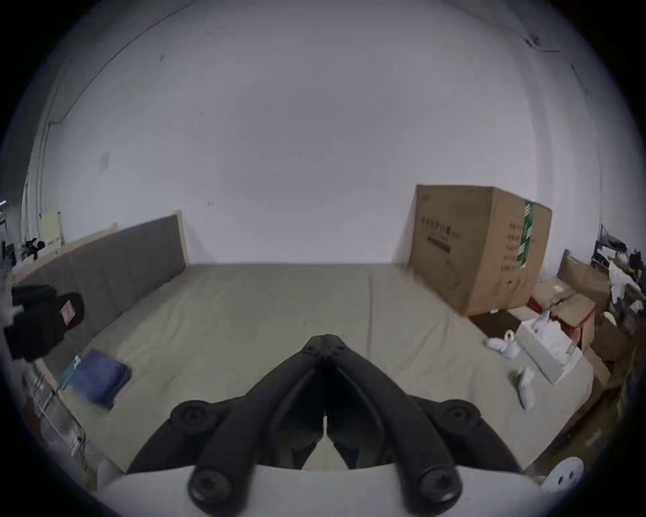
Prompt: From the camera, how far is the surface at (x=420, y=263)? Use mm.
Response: 1001

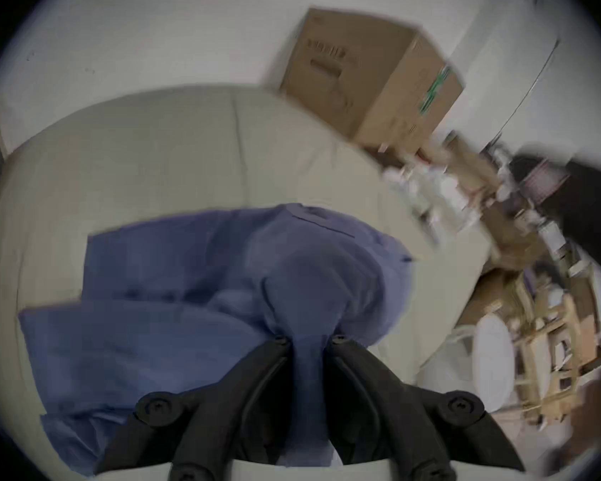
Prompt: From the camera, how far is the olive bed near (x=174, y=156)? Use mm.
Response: 330

